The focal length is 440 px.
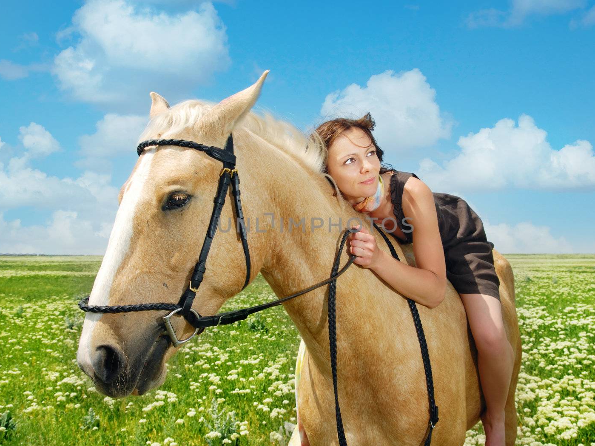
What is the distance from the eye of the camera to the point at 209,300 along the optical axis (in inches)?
94.8

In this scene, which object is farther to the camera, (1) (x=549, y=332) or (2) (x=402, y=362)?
(1) (x=549, y=332)

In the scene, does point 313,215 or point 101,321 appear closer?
point 101,321

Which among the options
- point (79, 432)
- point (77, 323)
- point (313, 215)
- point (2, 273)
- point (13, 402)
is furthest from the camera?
point (2, 273)

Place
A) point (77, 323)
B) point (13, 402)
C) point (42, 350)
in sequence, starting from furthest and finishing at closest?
1. point (77, 323)
2. point (42, 350)
3. point (13, 402)

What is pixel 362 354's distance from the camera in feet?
8.86

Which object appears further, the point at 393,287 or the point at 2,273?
the point at 2,273

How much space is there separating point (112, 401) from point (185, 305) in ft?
15.8

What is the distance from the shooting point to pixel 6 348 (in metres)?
9.48

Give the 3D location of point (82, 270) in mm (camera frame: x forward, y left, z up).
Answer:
(31956, 15262, -3388)

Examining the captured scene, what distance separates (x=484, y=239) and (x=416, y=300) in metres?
1.36

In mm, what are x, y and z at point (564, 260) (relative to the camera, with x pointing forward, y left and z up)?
(54366, -33735, -4777)

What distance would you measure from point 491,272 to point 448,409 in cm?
119

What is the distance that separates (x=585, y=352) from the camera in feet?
28.3

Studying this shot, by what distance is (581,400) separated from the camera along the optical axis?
666 centimetres

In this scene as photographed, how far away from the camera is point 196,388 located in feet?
22.5

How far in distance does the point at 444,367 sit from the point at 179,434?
380 cm

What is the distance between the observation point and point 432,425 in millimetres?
2785

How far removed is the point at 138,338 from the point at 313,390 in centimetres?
138

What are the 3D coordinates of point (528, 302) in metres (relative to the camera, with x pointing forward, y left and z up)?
(15.44, -8.26, -2.86)

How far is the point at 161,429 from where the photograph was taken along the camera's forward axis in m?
5.61

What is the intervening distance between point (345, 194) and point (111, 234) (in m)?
1.56

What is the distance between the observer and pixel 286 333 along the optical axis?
1018 cm
